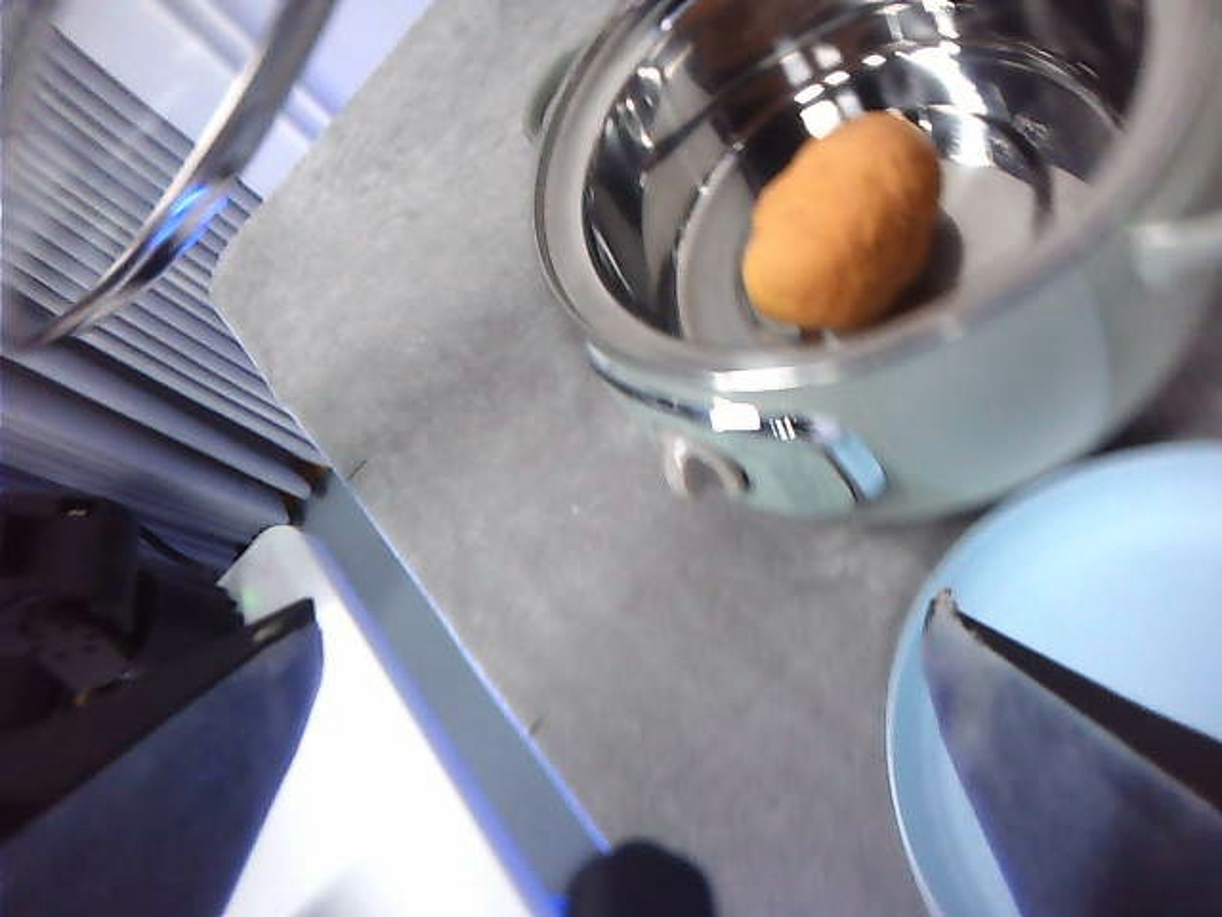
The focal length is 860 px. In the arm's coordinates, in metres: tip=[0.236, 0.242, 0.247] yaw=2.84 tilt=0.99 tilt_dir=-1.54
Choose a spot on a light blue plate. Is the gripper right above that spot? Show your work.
Light blue plate: pixel (1096, 568)
Where the gripper would land: (890, 821)
Error right in the image ≈ 0.083 m
Error up in the image ≈ 0.082 m
Image right, in the arm's axes = (cos(yaw), sin(yaw)) = (cos(2.84), sin(2.84)) = (-0.955, 0.297)
Image up, in the arm's axes = (-sin(yaw), cos(yaw)) = (-0.297, -0.955)
Move = error right * image right + error up * image up = 0.083 * (-0.955, 0.297) + 0.082 * (-0.297, -0.955) = (-0.104, -0.054) m
New position = tip + move = (0.236, 0.242) + (-0.104, -0.054) = (0.132, 0.188) m
Distance to move = sqrt((-0.104)^2 + (-0.054)^2) = 0.117 m
Lined up (within 0.02 m)? 0.117 >= 0.02, so no
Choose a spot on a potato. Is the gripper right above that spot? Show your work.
Potato: pixel (846, 218)
Where the gripper would land: (890, 821)
Error right in the image ≈ 0.030 m (measured parallel to the ground, though from here the point appears left of the landing spot)
Error up in the image ≈ 0.186 m
Image right, in the arm's axes = (cos(yaw), sin(yaw)) = (cos(2.84), sin(2.84)) = (-0.955, 0.297)
Image up, in the arm's axes = (-sin(yaw), cos(yaw)) = (-0.297, -0.955)
Move = error right * image right + error up * image up = 0.030 * (-0.955, 0.297) + 0.186 * (-0.297, -0.955) = (-0.084, -0.169) m
New position = tip + move = (0.236, 0.242) + (-0.084, -0.169) = (0.152, 0.073) m
Distance to move = sqrt((-0.084)^2 + (-0.169)^2) = 0.189 m
Lined up (within 0.02 m)? 0.189 >= 0.02, so no
